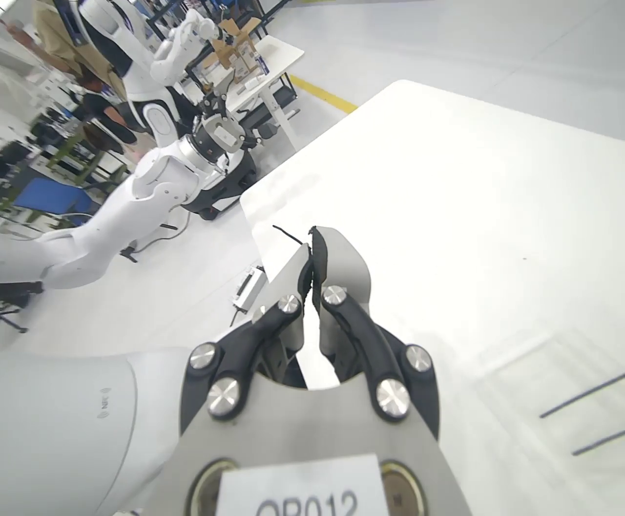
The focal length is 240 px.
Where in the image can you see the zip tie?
(287,236)

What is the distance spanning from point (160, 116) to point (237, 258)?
1.088 meters

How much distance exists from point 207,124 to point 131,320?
7.017 feet

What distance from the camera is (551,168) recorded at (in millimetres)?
344

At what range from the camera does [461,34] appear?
1.666m

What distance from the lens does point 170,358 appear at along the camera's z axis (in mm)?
406

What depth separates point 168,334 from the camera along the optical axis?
1.561 metres

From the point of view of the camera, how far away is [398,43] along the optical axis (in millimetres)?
2021

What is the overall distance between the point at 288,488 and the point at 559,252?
1.340 ft

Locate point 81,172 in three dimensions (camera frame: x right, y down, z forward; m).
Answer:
(-3.532, -1.104, 3.208)

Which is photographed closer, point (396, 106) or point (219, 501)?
point (219, 501)

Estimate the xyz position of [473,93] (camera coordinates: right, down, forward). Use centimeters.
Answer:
(97.4, -95.6, 136.8)

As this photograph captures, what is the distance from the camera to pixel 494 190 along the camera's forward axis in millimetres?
364

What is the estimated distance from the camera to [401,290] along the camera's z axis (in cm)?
34.9

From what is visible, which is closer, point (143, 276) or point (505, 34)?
point (505, 34)

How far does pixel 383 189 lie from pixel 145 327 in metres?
2.073

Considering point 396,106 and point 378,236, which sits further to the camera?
point 396,106

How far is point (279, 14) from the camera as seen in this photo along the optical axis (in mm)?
4500
